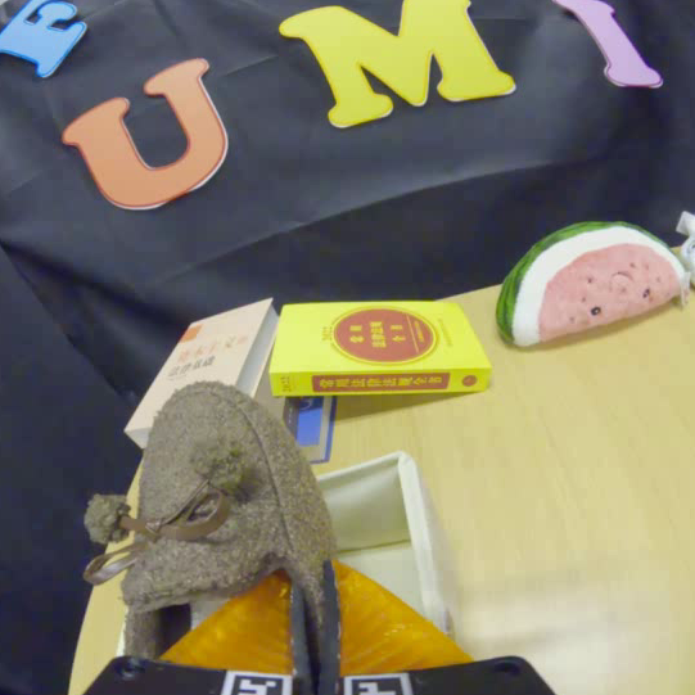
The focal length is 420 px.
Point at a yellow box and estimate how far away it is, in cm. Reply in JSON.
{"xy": [356, 347], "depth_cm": 50.8}
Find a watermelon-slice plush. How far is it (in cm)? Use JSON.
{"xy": [596, 274], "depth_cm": 43.6}
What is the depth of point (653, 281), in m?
0.42
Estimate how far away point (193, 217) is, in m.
0.71
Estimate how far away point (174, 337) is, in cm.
89.8
